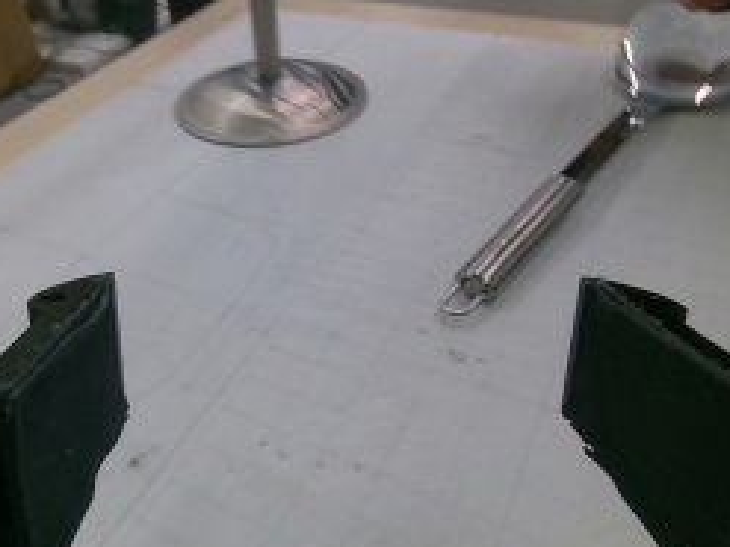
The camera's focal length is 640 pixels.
Which is the more distant of the spot at pixel [152, 512] and the spot at pixel [7, 297]? -> spot at pixel [7, 297]
What is the distance between the camera and the spot at pixel [592, 178] in cm? Number only. -> 40.8
76 cm — is the spot at pixel [10, 113] closer than that to the camera? (yes/no) -> no
Could you estimate how far the spot at pixel [453, 317] is from the camera in cm? Number only. -> 31.8
